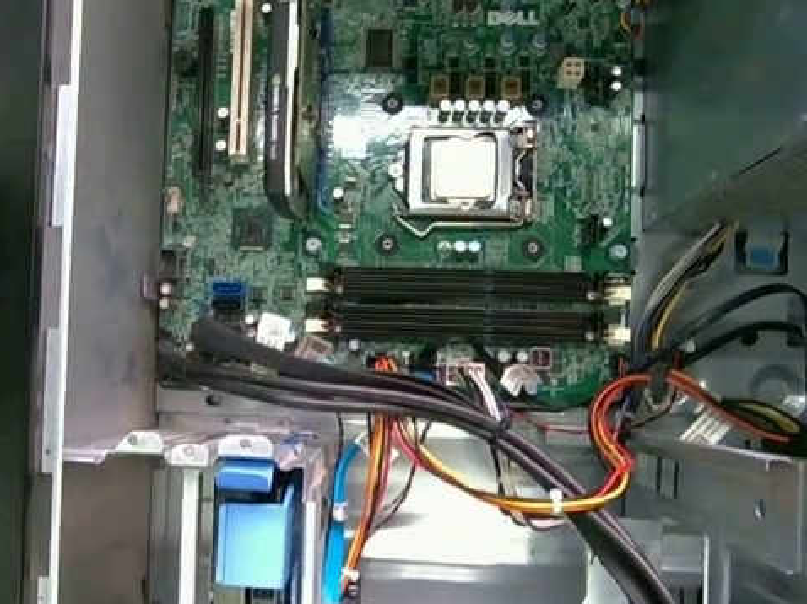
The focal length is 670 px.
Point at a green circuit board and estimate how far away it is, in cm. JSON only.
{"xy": [407, 53], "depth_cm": 35.2}
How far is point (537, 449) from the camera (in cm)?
27.7
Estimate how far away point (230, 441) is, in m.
0.21
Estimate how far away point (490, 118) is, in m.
0.35
